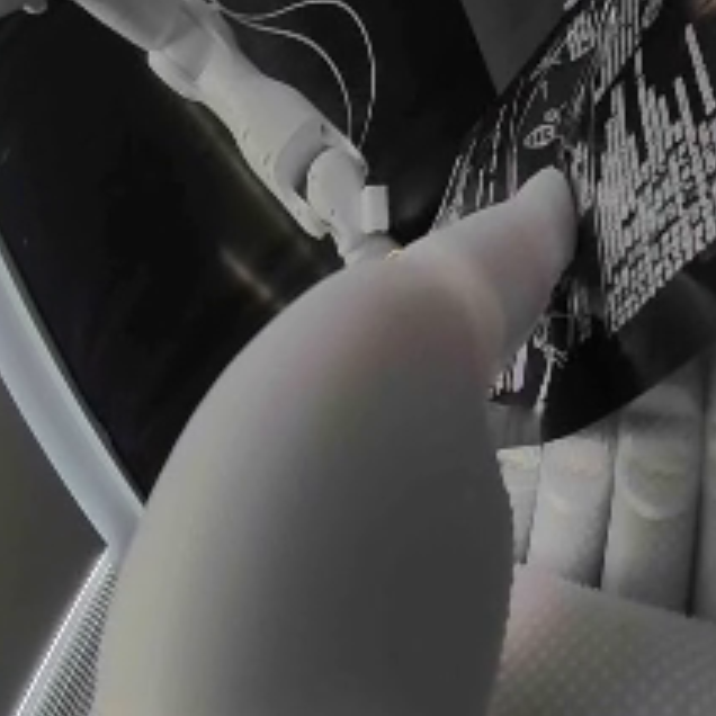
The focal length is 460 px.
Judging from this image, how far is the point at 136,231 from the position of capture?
1496 millimetres

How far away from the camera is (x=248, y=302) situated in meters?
1.503

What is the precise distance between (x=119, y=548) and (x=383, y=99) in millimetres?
1547

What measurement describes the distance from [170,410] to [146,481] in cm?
30.0

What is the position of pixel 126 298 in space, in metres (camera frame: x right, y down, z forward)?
(-0.843, -0.166, 1.556)

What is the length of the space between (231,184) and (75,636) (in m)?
1.313

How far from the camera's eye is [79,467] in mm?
1544

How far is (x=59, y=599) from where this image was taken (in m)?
1.306

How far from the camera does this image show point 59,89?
1391mm

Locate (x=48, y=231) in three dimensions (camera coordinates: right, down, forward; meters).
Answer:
(-1.198, -0.374, 1.536)

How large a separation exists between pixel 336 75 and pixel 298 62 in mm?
126

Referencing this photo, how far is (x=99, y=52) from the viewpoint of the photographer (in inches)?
53.16

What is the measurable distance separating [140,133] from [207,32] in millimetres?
1076

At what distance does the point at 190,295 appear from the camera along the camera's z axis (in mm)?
1520

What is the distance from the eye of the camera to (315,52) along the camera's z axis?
1.316 metres

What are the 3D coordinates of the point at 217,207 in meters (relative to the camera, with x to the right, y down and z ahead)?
(-0.469, -0.390, 1.449)

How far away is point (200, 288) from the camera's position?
151.0 cm
